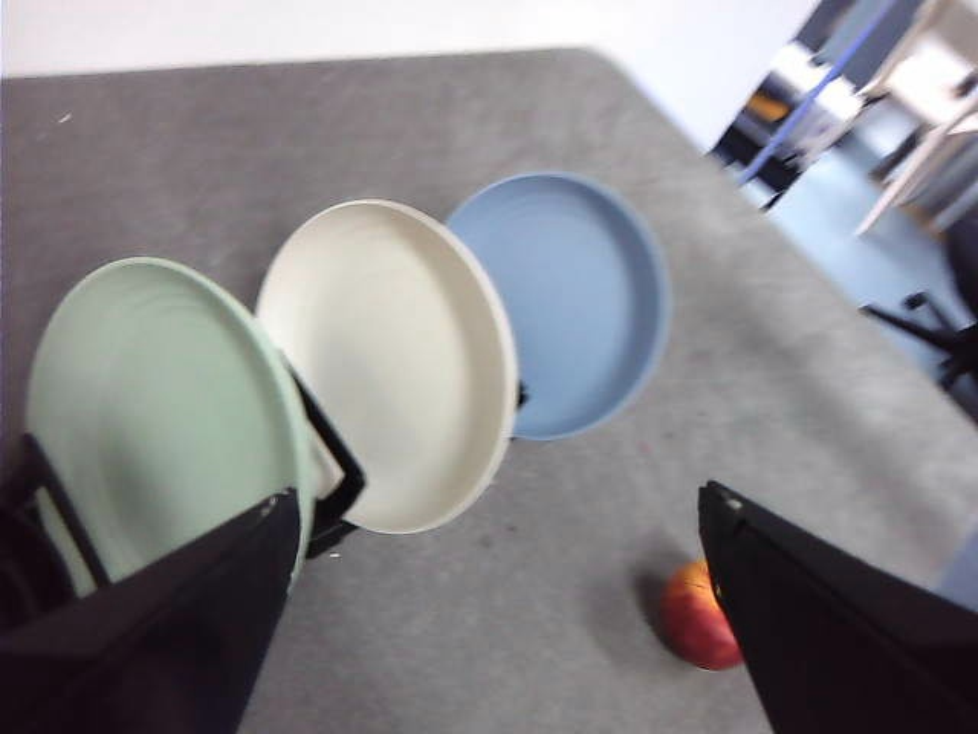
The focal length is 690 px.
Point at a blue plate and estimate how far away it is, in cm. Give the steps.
Position in the image: (575, 266)
Edges: (533, 173), (611, 413)
Size in pixels = √((611 - 533)² + (413 - 173)²) = 252 px
Physical size ≈ 18.6 cm
Distance from the camera = focal length · physical size / size in pixels = 690 · 18.6 / 252 = 50.9 cm
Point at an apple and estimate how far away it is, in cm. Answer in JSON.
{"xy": [697, 630], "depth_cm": 48.0}
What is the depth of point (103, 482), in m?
0.39
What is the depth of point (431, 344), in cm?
42.9
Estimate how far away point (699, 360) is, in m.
0.71
